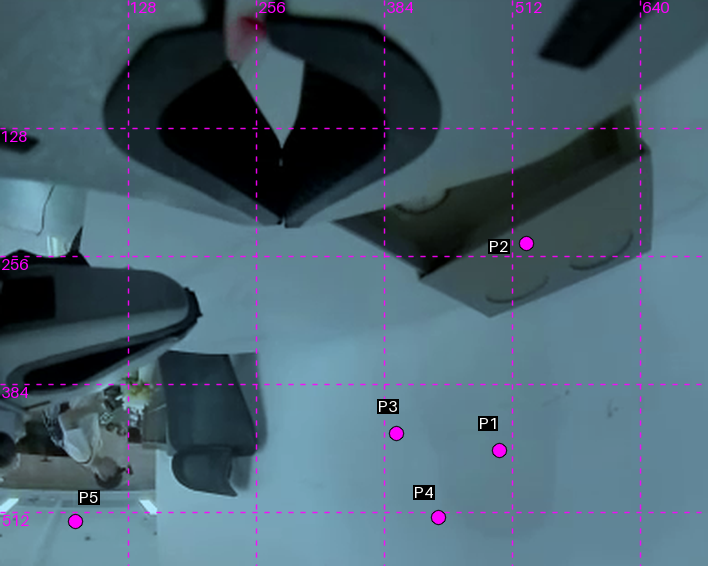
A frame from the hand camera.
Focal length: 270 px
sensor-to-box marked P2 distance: 25.7 cm
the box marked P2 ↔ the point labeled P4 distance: 41.2 cm
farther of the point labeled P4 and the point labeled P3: the point labeled P3
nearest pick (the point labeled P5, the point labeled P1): the point labeled P1
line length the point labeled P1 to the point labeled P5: 586.3 cm
